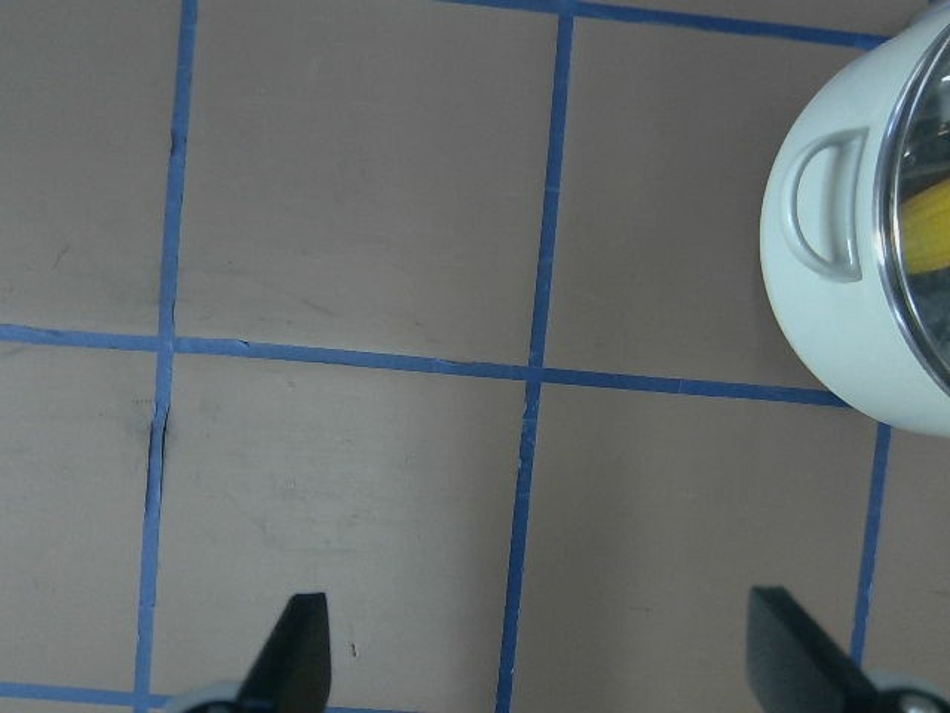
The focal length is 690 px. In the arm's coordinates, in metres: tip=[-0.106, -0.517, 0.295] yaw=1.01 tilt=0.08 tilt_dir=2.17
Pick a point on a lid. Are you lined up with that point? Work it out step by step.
Lid: at (909, 278)
Where the gripper would land: (485, 429)
Error right in the image ~ 0.193 m
Error up in the image ~ 0.087 m
Image right, in the arm's axes = (cos(yaw), sin(yaw)) = (cos(1.01), sin(1.01)) = (0.532, 0.847)
Image up, in the arm's axes = (-sin(yaw), cos(yaw)) = (-0.847, 0.532)
Move = error right * image right + error up * image up = 0.193 * (0.532, 0.847) + 0.087 * (-0.847, 0.532) = (0.029, 0.210) m
Goal = tip + move = (-0.106, -0.517) + (0.029, 0.210) = (-0.077, -0.307) m
Length of the move = sqrt(0.029**2 + 0.210**2) = 0.212 m
Lined up (within 0.02 m)? 0.212 >= 0.02, so no
